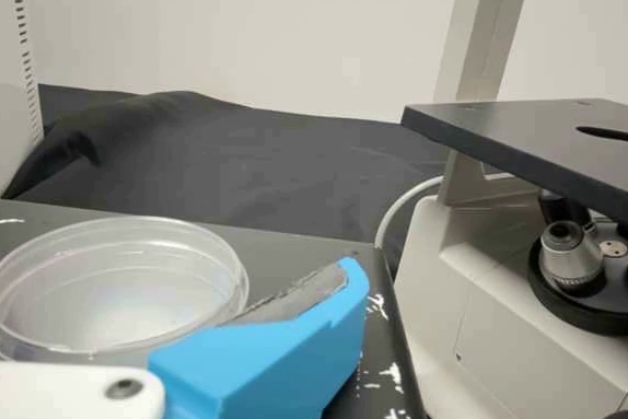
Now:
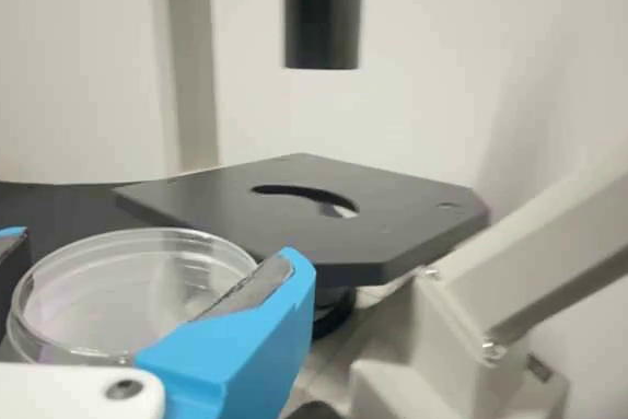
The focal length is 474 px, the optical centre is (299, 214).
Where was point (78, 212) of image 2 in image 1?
[276, 138]
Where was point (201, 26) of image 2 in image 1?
out of view
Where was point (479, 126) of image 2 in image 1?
out of view
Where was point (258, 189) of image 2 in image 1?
[579, 131]
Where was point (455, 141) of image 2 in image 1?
out of view
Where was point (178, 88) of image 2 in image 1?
out of view
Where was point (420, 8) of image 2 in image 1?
out of view
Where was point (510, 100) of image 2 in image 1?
out of view
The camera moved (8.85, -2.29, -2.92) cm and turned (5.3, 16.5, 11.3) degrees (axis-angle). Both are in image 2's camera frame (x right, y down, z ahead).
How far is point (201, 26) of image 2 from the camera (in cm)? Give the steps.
In image 1: out of view, so can't triangulate
Estimated depth ≈ 35.8 cm
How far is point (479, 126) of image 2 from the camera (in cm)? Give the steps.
In image 1: out of view, so can't triangulate
Estimated depth ≈ 43.3 cm
